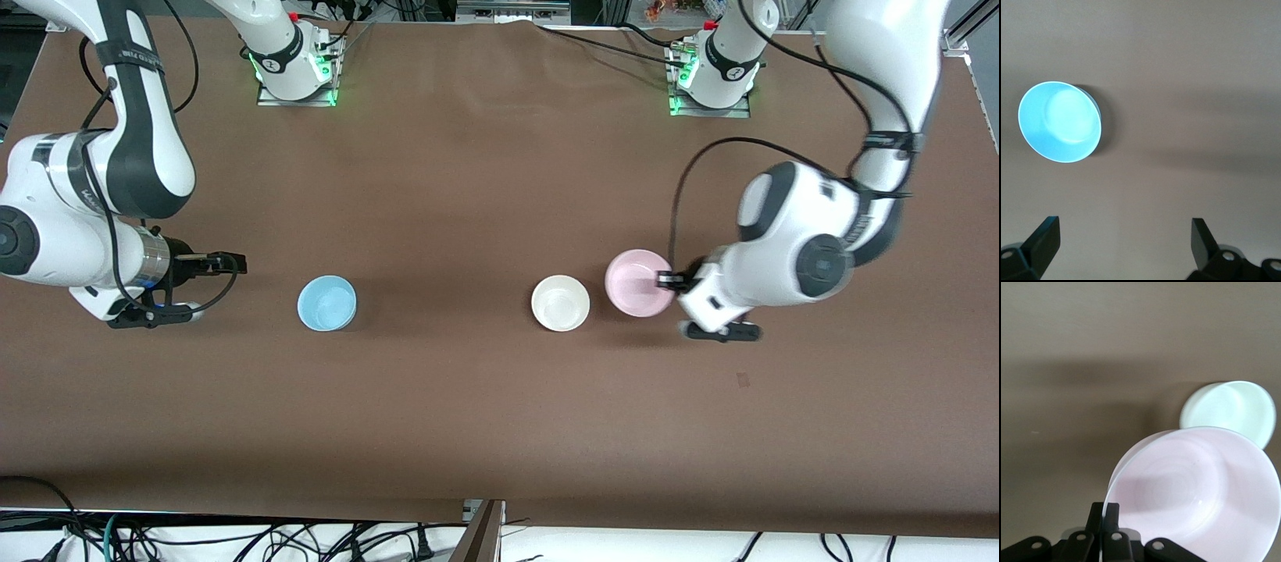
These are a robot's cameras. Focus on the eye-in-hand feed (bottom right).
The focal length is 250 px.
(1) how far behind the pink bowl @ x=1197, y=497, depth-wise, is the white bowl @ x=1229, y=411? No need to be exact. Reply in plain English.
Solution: Something like 0.17 meters.
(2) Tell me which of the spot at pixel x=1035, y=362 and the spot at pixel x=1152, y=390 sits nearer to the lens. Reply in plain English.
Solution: The spot at pixel x=1035, y=362 sits closer.
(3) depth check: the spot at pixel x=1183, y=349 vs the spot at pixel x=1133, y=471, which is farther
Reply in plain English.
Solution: The spot at pixel x=1183, y=349 lies farther out.
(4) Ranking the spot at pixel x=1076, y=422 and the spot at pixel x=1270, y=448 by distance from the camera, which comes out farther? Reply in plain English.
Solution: The spot at pixel x=1270, y=448.
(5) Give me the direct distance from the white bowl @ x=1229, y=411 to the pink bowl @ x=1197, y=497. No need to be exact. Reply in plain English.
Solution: Straight line: 0.20 meters.
